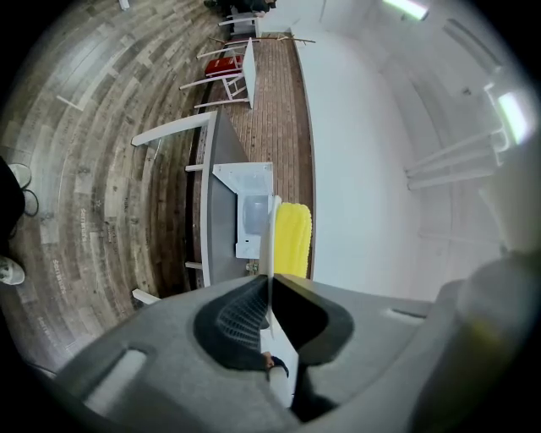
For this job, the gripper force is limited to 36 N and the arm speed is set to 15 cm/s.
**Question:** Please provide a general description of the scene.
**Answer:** The photo is a wide-angle, sideways view of an indoor room with pale walls and bright ceiling lights. A grey gripper fills the lower part of the view, near a textured yellow item and a white box-like object. Furniture with white legs stands along the room, and part of a person's footwear appears at the left edge.

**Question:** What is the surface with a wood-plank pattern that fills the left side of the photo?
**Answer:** It is the floor of the room.

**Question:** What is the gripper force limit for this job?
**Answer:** The gripper force limit is 36 N.

**Question:** Hey, which is nearer the camera, point x=345, y=249 or the point seen at x=246, y=206?
**Answer:** The point seen at x=246, y=206

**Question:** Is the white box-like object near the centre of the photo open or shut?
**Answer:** It is open.

